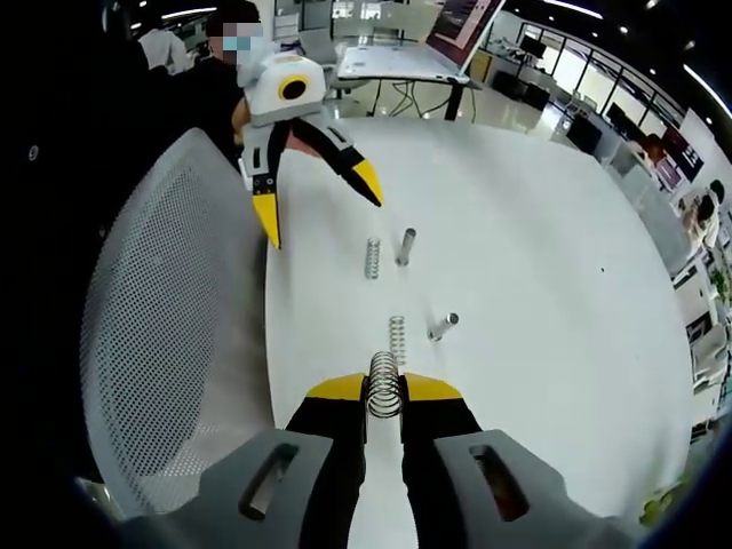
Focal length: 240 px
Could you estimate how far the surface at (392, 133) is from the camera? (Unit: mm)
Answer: 473 mm
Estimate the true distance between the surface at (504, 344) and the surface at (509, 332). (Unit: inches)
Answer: 0.7 in
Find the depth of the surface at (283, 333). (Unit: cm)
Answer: 24.7 cm
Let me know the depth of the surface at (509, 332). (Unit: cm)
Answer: 26.3 cm
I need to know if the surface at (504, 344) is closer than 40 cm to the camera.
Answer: yes
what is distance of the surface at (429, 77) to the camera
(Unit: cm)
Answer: 35.6 cm
